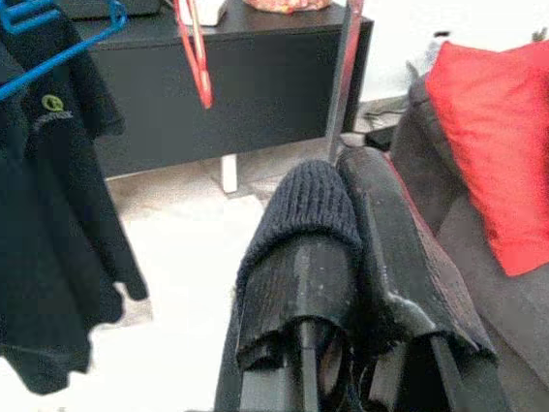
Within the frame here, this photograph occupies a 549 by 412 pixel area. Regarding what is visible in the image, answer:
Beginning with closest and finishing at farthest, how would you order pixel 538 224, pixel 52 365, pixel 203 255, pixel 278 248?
pixel 278 248
pixel 538 224
pixel 52 365
pixel 203 255

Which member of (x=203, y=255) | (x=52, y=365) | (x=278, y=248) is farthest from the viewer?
(x=203, y=255)

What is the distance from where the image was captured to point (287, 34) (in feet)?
3.073

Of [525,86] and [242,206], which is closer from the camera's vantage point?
[525,86]

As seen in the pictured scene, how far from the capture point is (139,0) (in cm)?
92.9

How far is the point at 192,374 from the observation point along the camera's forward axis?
2.838 ft

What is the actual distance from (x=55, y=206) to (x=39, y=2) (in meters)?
0.289

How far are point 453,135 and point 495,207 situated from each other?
130 mm

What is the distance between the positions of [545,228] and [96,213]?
71.5 cm

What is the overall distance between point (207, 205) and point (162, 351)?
50.2 centimetres

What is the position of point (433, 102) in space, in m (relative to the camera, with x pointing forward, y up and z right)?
(0.649, 0.173, 0.266)

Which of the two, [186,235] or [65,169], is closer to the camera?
[65,169]

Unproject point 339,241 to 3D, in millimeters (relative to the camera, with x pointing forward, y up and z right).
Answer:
(62, -6, 10)

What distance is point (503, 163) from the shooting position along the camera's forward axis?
580 millimetres

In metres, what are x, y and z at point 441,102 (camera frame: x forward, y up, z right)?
(0.623, 0.167, 0.268)

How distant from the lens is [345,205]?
67 mm

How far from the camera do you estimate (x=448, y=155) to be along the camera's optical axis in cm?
70.0

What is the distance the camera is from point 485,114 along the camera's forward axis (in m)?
0.592

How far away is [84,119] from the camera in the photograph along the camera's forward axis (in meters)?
0.619

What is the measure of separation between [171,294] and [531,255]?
794mm

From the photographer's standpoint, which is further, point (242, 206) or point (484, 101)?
point (242, 206)

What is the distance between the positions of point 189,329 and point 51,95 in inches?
23.81

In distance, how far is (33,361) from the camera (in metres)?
0.690
